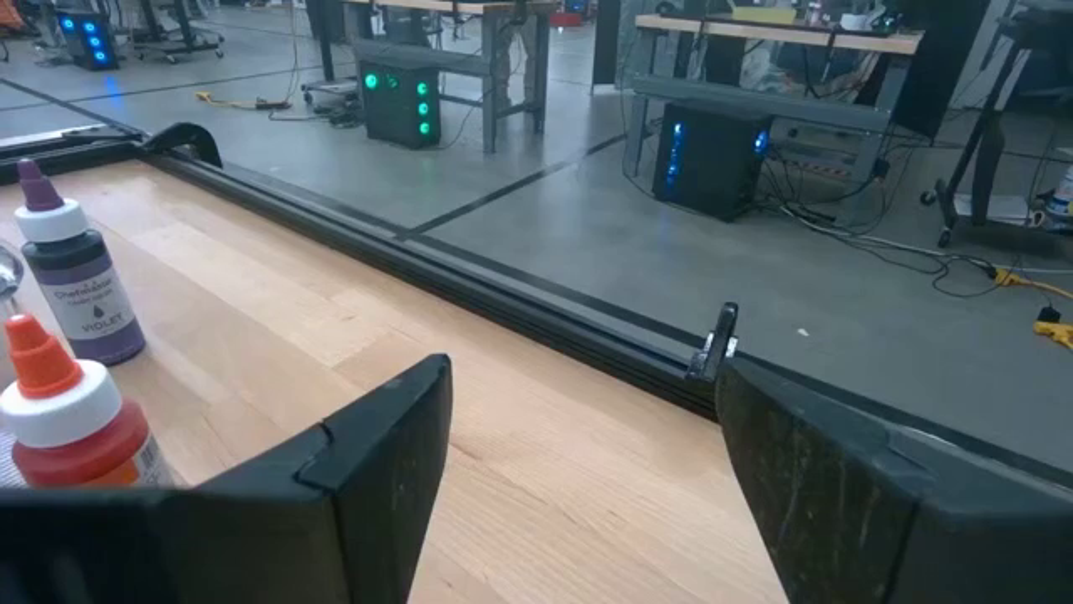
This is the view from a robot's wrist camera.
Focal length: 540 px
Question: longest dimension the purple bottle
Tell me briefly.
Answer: Taking its longest dimension, the purple bottle measures about 117mm.

